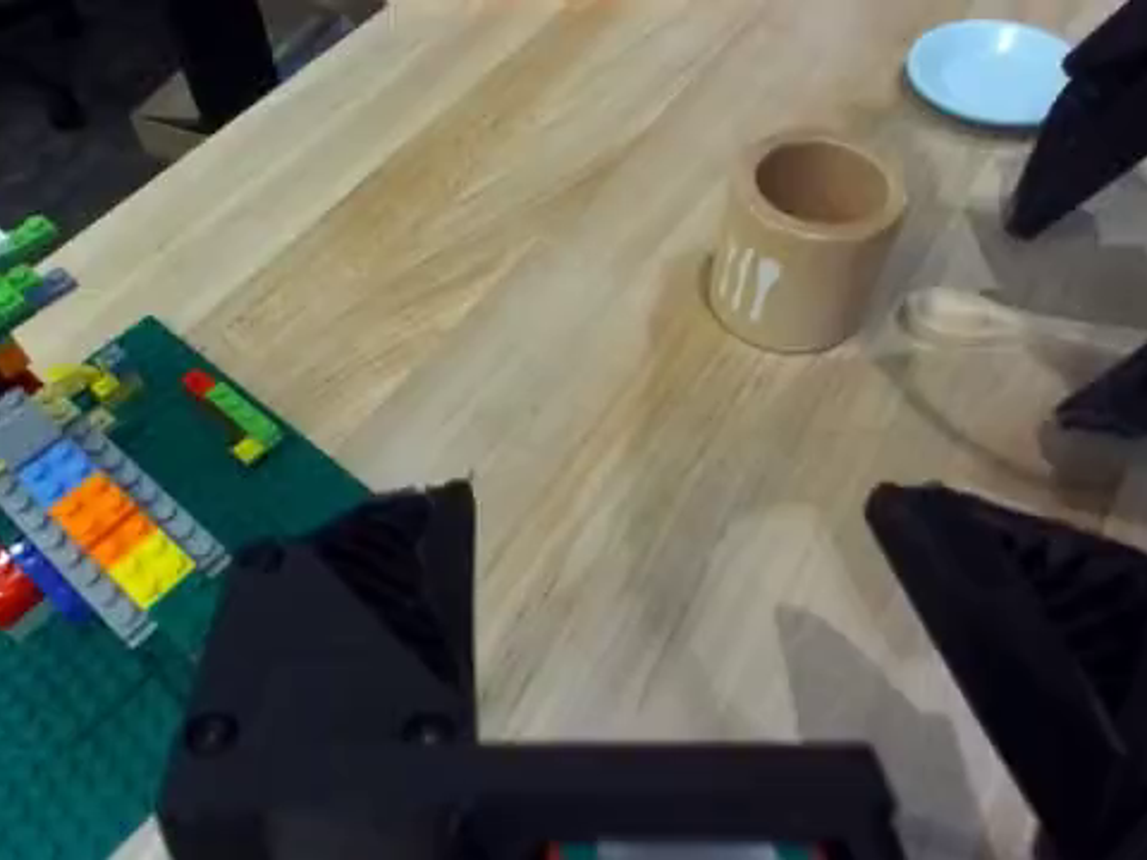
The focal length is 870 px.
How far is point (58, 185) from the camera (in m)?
1.80
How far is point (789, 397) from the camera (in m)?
0.32
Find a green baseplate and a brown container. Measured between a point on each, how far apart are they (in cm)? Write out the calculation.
Green baseplate: at (22, 732), depth ≈ 26.0 cm
Brown container: at (820, 201), depth ≈ 32.3 cm
Gap in the image plane ≈ 31.6 cm
Depth gap = 32.3 − 26.0 = 6.3 cm
Total distance = √(gap in the image plane² + depth gap²) = √(31.6² + 6.3²) = 32.2 cm
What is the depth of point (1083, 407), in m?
0.28
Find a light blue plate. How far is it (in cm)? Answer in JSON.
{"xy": [985, 63], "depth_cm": 41.2}
